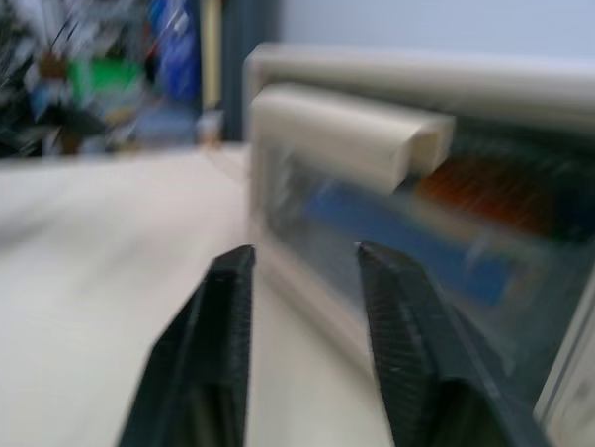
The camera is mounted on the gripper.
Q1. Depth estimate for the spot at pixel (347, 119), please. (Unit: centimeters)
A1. The estimated depth of the spot at pixel (347, 119) from the camera is 19.1 centimeters.

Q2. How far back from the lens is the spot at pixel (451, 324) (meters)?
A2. The camera is separated from the spot at pixel (451, 324) by 0.064 meters.

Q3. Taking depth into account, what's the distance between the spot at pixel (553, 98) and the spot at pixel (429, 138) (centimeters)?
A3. The distance of the spot at pixel (553, 98) from the spot at pixel (429, 138) is about 4.7 centimeters.

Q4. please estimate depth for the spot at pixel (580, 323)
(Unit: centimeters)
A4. Along the camera's viewing axis, the spot at pixel (580, 323) is 14.2 centimeters out.

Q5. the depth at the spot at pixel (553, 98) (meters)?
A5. The distance between the lens and the spot at pixel (553, 98) is 0.142 meters.

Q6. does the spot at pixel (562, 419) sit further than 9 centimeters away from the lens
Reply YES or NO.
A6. YES

